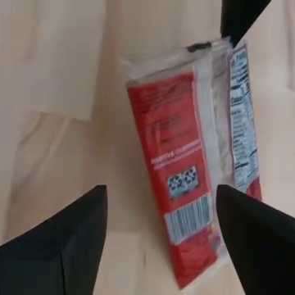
distance gripper fingertips→the bag located at (195, 156) in meters? 0.075
